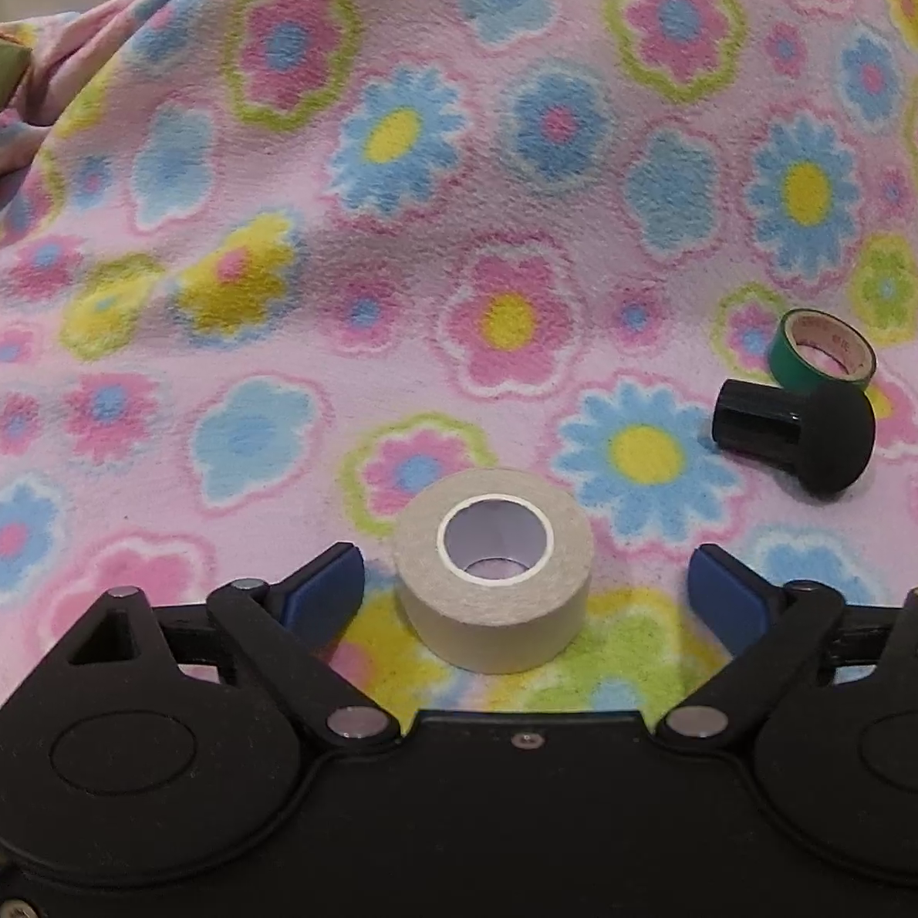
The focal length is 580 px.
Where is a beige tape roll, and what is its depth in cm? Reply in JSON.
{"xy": [492, 550], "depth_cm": 14.7}
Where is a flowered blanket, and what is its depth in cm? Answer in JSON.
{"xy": [363, 209], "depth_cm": 20.9}
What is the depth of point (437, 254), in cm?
22.2
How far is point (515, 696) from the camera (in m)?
0.123
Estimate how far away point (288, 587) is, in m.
0.105
